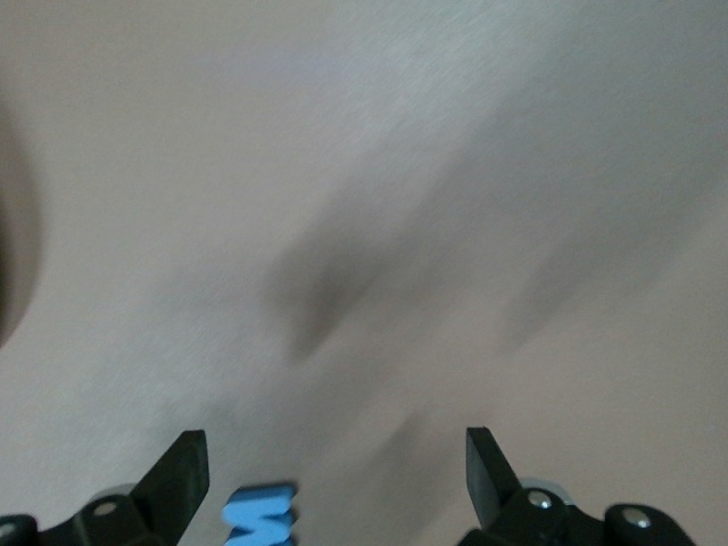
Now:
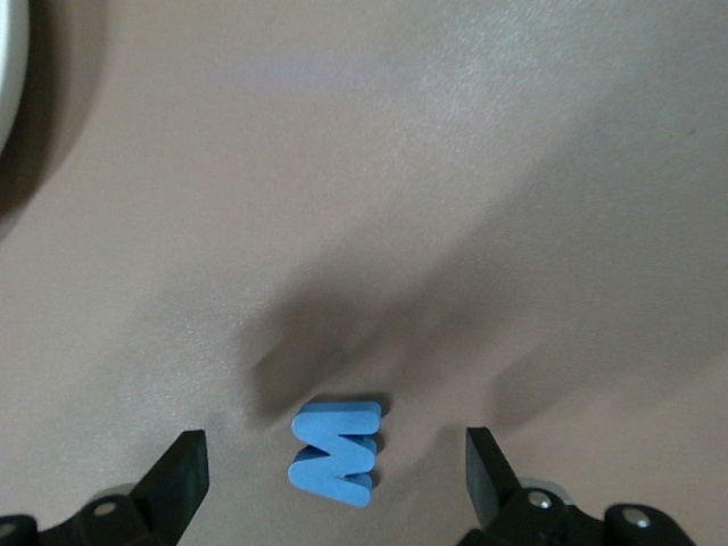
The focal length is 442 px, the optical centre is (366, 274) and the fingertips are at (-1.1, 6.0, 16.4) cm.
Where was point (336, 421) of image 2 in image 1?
[256, 507]
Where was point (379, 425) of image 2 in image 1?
[290, 505]
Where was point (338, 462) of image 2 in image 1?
[260, 536]
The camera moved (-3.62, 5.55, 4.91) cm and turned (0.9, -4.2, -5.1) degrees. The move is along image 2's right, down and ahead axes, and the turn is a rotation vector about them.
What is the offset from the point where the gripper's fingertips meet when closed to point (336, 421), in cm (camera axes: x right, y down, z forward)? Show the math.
Same point in image 1: (256, 507)
Lens distortion: small
Corrected for the turn = (256, 507) rotated by (-0.9, 4.2, 5.1) degrees = (269, 503)
Disparity in y = 503 - 421 = 82 px
Pixels from centre = 503 - 274 = 229 px
Depth = (focal length * move down - pixels from centre * move ahead) / disparity = (442 * 5.55 - 229 * 4.91) / 82 = (2453.1 - 1124.39) / 82 = 1328.71 / 82 = 16.2 cm
Right of the camera = (x - centre x) * depth / focal length = (336 - 366) * 16.2 / 442 = -1.1 cm
Down from the camera = (y - centre y) * depth / focal length = (421 - 274) * 16.2 / 442 = 5.4 cm
From the fingertips = (right, down, depth) - fingertips = (-1.1, 5.4, 16.2) - (-1.1, 6.0, 16.4) = (0.0, -0.6, -0.2) cm
Between the fingers? yes
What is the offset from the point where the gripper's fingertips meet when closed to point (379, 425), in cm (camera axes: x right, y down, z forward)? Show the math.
Same point in image 1: (290, 505)
Lens distortion: small
Corrected for the turn = (290, 505) rotated by (-0.9, 4.2, 5.1) degrees = (302, 505)
Disparity in y = 505 - 425 = 80 px
Pixels from centre = 505 - 274 = 231 px
Depth = (focal length * move down - pixels from centre * move ahead) / disparity = (442 * 5.55 - 231 * 4.91) / 80 = (2453.1 - 1134.21) / 80 = 1318.89 / 80 = 16.5 cm
Right of the camera = (x - centre x) * depth / focal length = (379 - 366) * 16.5 / 442 = 0.5 cm
Down from the camera = (y - centre y) * depth / focal length = (425 - 274) * 16.5 / 442 = 5.6 cm
From the fingertips = (right, down, depth) - fingertips = (0.5, 5.6, 16.5) - (-1.1, 6.0, 16.4) = (1.6, -0.4, 0.1) cm
Between the fingers? yes
